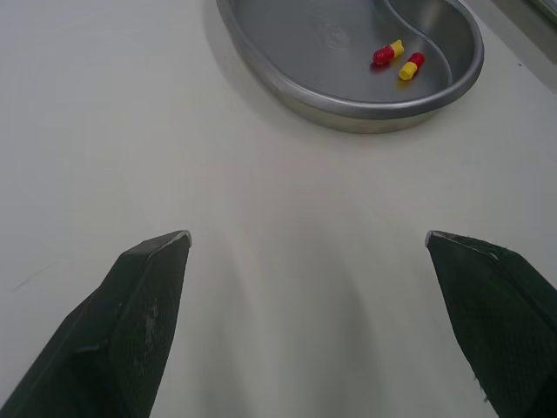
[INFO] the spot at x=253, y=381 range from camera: 11.5 cm
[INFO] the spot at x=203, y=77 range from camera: 17.3 cm
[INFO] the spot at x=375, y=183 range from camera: 15.1 cm
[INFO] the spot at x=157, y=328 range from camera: 7.4 cm
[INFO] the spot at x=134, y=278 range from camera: 6.7 cm
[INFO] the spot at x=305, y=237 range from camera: 13.9 cm
